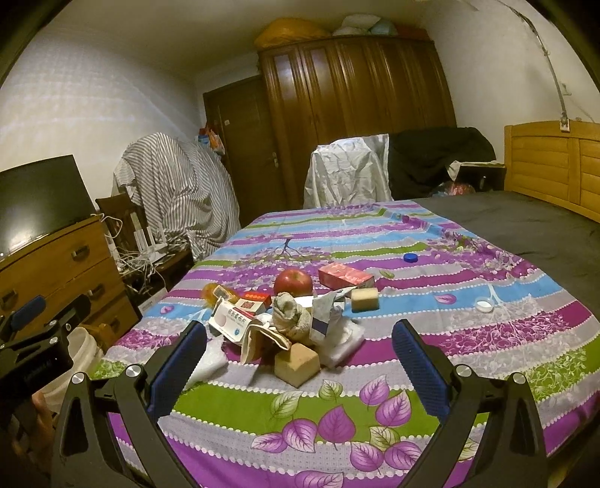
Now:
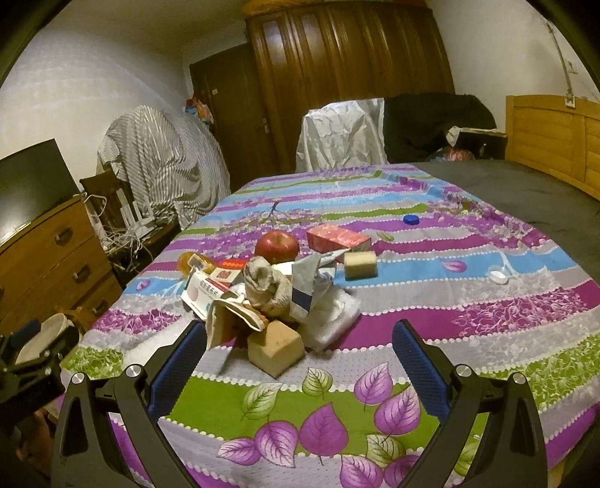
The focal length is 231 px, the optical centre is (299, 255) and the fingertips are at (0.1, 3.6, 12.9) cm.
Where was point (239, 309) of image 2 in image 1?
[271, 333]
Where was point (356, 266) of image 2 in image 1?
[361, 300]
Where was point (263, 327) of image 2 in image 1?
[288, 348]
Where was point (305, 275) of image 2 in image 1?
[324, 308]
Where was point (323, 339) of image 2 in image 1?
[335, 357]
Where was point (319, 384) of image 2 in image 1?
[332, 391]
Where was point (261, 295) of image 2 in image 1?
[287, 323]
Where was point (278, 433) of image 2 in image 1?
[301, 428]
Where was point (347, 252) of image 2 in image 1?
[353, 289]
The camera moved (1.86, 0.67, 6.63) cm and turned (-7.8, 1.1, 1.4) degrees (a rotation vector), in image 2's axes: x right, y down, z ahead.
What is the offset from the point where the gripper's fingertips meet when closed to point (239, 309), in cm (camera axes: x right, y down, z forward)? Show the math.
In image 1: (271, 333)
Lens distortion: small
Corrected for the turn = (271, 333) rotated by (7.8, -1.1, -1.4) degrees = (269, 300)
Parallax in x = 269 - 239 = 30 px
Pixels from centre = 269 - 299 = -30 px
Depth = (focal length · move right - pixels from centre · move ahead) / parallax = (231 · 1.86 - (-30) · 6.63) / 30 = (429.66 - (-198.9)) / 30 = 628.56 / 30 = 21.0 cm
Right of the camera ≈ -5.7 cm
Down from the camera ≈ 5.1 cm
Offset = (right, down, depth) - fingertips = (-5.7, 5.1, 21.0) - (0.1, 3.6, 12.9) = (-5.8, 1.5, 8.1) cm
Between the fingers? no
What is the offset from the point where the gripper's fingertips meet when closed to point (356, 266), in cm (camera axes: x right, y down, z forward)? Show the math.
In image 1: (361, 300)
Lens distortion: small
Corrected for the turn = (361, 300) rotated by (7.8, -1.1, -1.4) degrees = (356, 266)
Parallax in x = 356 - 356 = 0 px, too small to triangulate
Depth by eye ≈ 32.5 cm
Right of the camera = (x - centre x) · depth / focal length = (356 - 299) · 32.5 / 231 = 8.0 cm
Down from the camera = (y - centre y) · depth / focal length = (266 - 255) · 32.5 / 231 = 1.5 cm
Offset = (right, down, depth) - fingertips = (8.0, 1.5, 32.5) - (0.1, 3.6, 12.9) = (7.9, -2.1, 19.6) cm
Between the fingers? no
